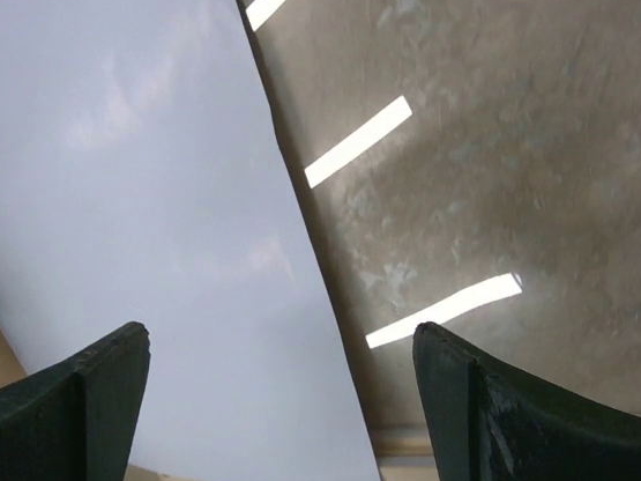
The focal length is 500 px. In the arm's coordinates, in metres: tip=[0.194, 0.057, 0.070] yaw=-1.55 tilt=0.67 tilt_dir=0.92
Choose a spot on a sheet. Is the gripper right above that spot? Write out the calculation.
Sheet: at (71, 110)
Going straight down, the gripper lands at: (364, 257)
Error right in the picture ≈ -0.152 m
Error up in the picture ≈ 0.043 m
Picture right, in the arm's axes = (cos(yaw), sin(yaw)) = (cos(-1.55), sin(-1.55)) = (0.021, -1.000)
Picture up, in the arm's axes = (-sin(yaw), cos(yaw)) = (1.000, 0.021)
Move = error right · picture right + error up · picture up = -0.152 · (0.021, -1.000) + 0.043 · (1.000, 0.021) = (0.040, 0.153) m
Goal = tip + move = (0.194, 0.057) + (0.040, 0.153) = (0.234, 0.210) m
Distance to move = √(0.040² + 0.153²) = 0.158 m
Lined up (within 0.02 m)? 0.158 ≥ 0.02, so no
